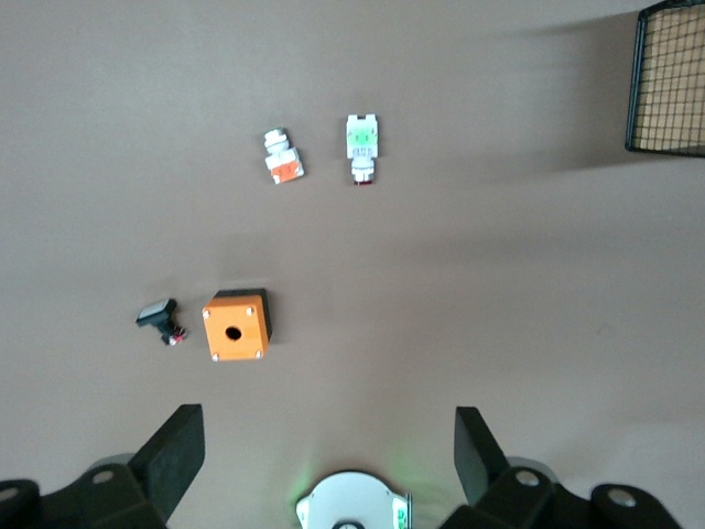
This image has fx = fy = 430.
The spot at pixel <69, 471> has a depth from the camera of 71.8 cm.
From where the picture was taken, the spot at pixel <229, 237> is about 58.2 cm away.
From the spot at pixel <229, 237> to the spot at pixel <541, 290> it is 44.2 cm.
The photo places the spot at pixel <541, 290> at a depth of 60.5 cm.
In this image, the depth of the spot at pixel <486, 251> is roughly 58.6 cm.
